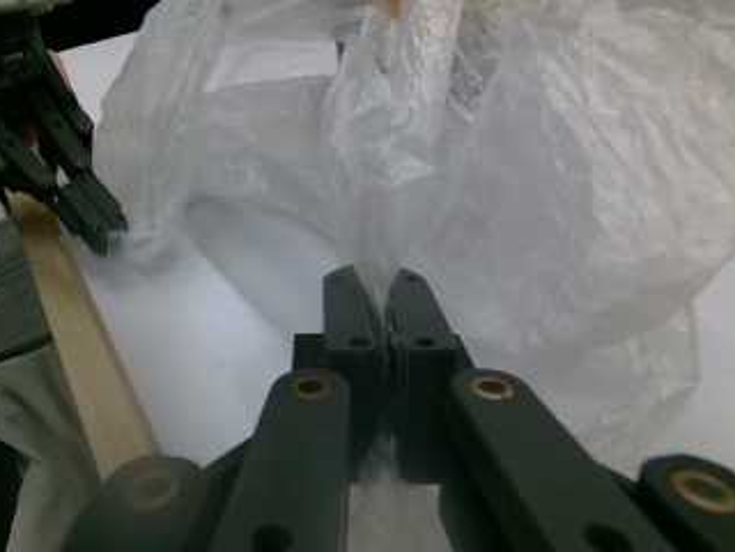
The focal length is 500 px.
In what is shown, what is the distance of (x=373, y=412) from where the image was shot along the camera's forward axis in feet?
0.27

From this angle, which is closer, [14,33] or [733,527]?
[733,527]

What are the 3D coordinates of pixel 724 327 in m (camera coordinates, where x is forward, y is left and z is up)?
(0.229, -0.154, -0.022)

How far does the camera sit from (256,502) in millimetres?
49

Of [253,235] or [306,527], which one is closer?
[306,527]

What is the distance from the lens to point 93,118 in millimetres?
387

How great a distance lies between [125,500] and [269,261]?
21.7 centimetres

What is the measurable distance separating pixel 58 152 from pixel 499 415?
271 mm

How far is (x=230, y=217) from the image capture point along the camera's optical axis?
291mm

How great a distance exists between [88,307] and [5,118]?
0.11m

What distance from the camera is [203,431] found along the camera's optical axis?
19.5 cm

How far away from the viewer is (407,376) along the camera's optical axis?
0.258 feet

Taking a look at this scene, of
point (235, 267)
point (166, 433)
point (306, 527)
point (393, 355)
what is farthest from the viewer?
point (235, 267)

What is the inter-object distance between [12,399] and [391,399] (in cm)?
35.1

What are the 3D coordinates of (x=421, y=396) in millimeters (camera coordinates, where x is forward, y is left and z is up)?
(79, -8, -19)

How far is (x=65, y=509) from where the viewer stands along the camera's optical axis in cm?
26.9

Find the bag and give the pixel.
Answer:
(380, 219)

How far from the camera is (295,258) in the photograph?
0.865ft
